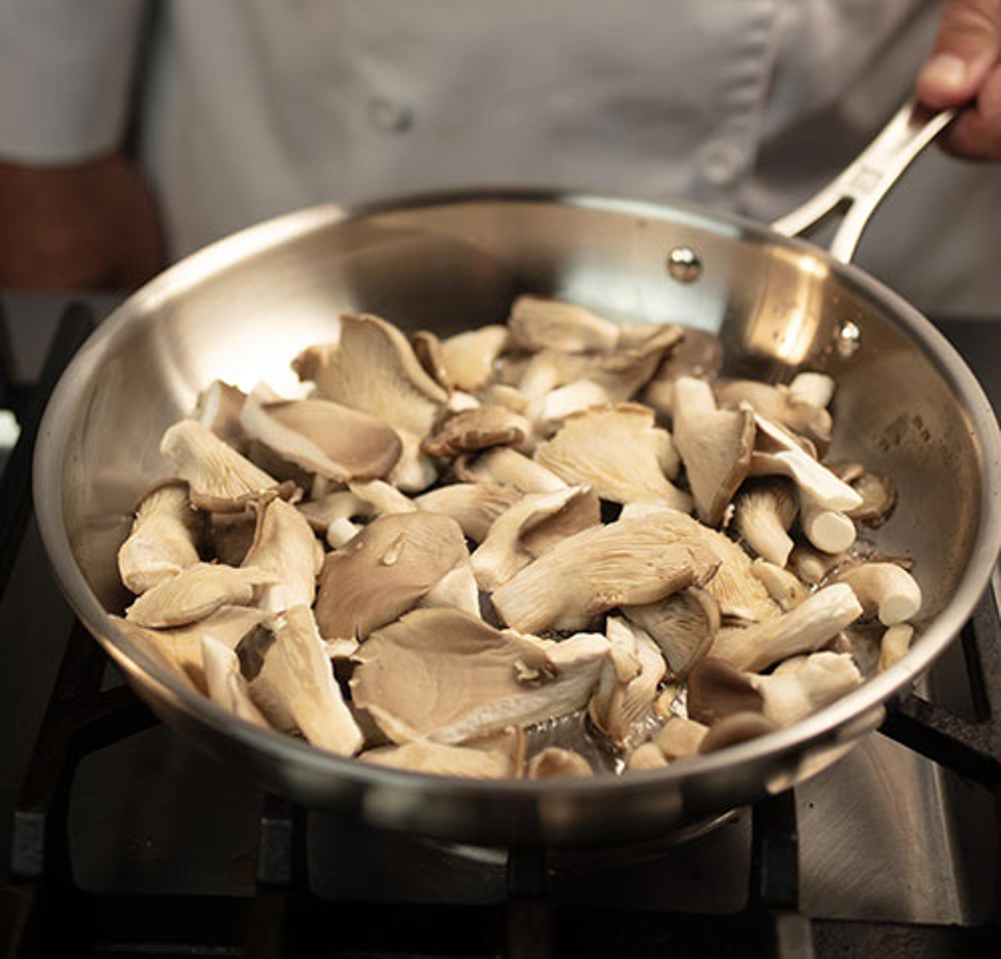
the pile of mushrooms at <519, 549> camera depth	0.613 meters
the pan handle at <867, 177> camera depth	0.694 meters
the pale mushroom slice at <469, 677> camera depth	0.554 meters
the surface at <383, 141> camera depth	0.857 meters
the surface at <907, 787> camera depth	0.596 meters
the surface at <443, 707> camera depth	0.547 meters
